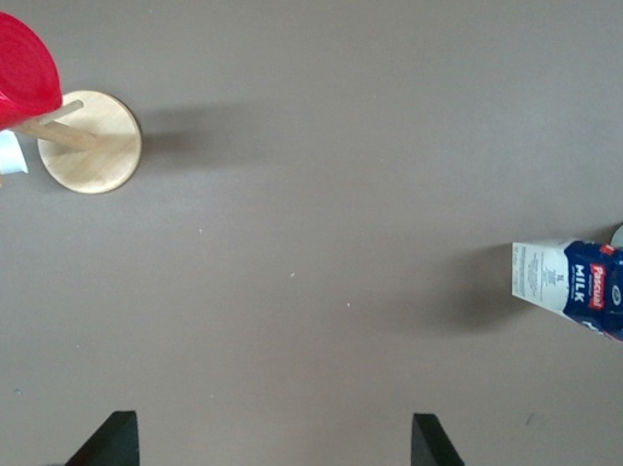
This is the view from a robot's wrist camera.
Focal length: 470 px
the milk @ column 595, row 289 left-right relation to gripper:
Right
